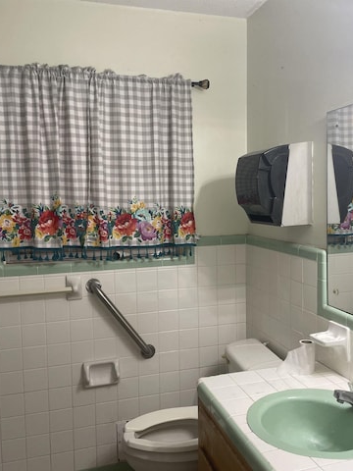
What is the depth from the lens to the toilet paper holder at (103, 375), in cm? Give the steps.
Opposite edges: (81, 373), (119, 373)
Real span parallel to the image plane ~ 19.2 cm
Apparent span = 119 - 81 = 38 px
Focal length ~ 460 px
Depth = focal length * real span / apparent span = 460 * 19.2 / 38 = 232.4 cm
